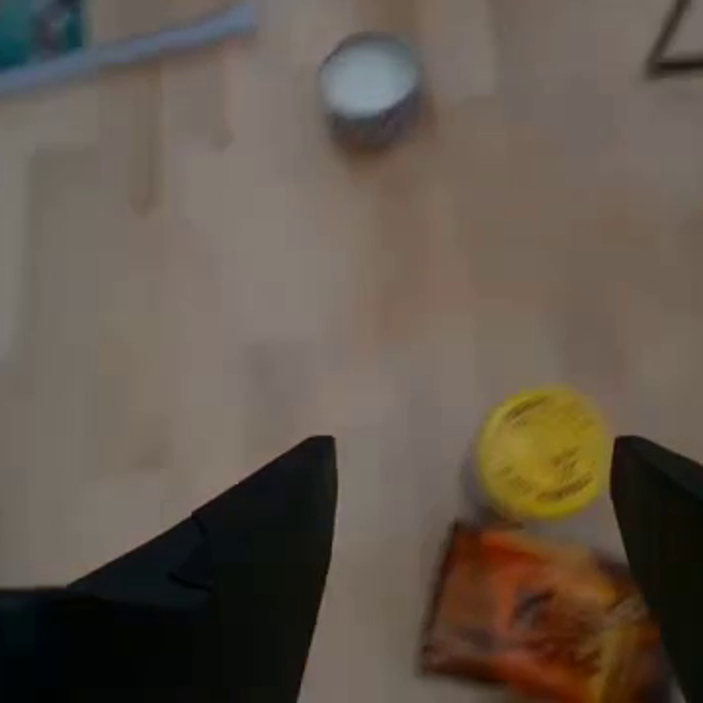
Q: The gripper needs to line up with the yellow jar near (543,454); what side-to-side move does that take?
[1] 3.5 cm right
[2] 3.5 cm left
A: 1
Q: how far do I still have to push forward to be even with the yellow jar near (543,454)
[1] 10.6 cm
[2] 22.1 cm
A: 1
